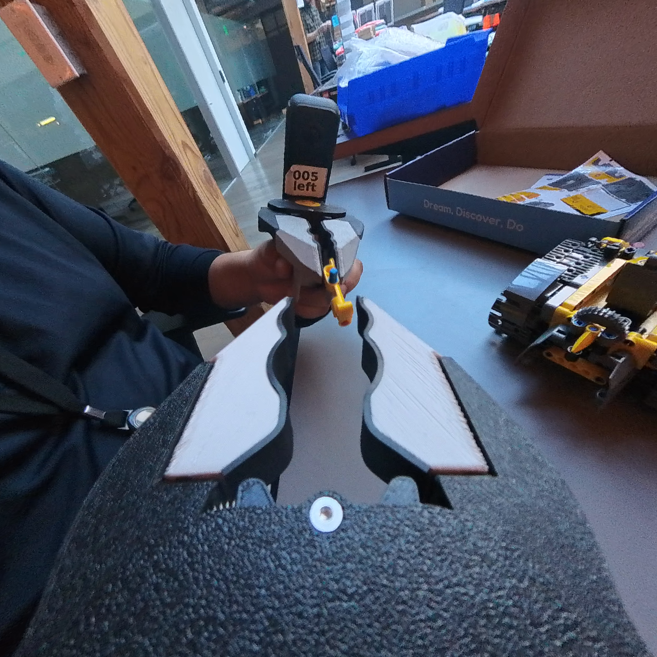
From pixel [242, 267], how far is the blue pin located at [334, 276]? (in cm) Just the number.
22.6
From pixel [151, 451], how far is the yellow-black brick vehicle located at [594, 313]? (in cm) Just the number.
24.5
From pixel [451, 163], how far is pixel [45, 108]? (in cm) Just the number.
438.1
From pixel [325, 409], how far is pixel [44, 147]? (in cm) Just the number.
453.5
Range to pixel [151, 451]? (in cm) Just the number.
6.6
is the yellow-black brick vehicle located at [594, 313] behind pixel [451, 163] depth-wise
No.
